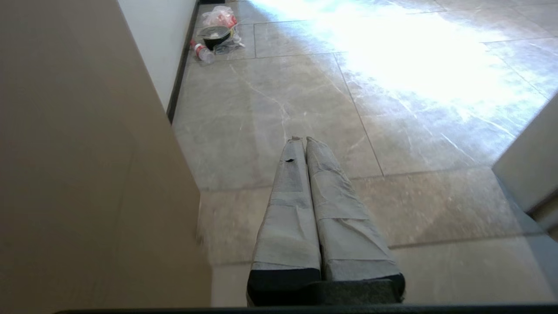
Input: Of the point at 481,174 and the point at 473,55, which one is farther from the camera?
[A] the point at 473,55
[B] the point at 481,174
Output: A
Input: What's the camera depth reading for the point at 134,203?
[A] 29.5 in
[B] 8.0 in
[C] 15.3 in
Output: C
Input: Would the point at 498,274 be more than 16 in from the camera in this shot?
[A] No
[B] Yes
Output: B
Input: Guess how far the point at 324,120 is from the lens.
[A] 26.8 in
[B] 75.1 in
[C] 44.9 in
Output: C
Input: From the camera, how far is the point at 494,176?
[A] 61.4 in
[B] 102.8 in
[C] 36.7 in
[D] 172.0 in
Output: C
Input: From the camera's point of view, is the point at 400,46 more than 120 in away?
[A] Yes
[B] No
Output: B
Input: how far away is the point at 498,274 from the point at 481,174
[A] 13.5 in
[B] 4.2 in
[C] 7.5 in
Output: A
